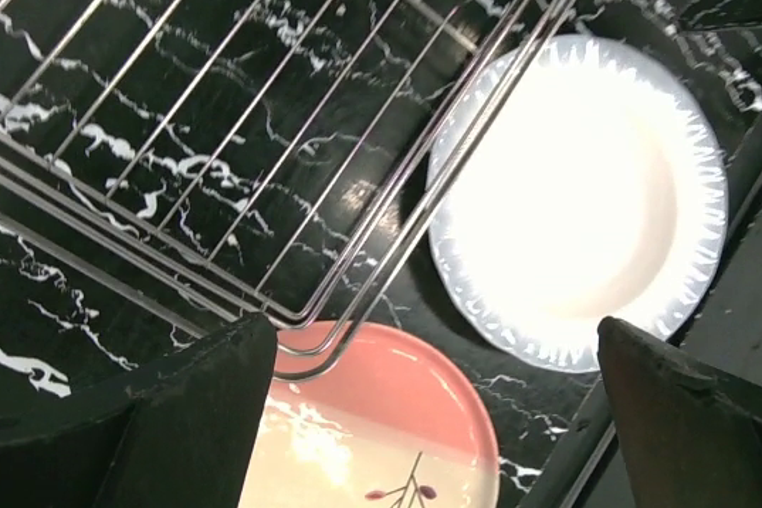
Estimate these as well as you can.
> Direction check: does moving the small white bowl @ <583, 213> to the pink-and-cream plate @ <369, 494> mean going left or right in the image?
left
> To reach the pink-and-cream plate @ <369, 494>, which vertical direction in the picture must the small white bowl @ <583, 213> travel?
down
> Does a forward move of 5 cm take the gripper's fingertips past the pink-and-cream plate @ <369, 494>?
yes
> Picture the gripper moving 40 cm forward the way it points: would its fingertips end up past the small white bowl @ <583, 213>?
yes
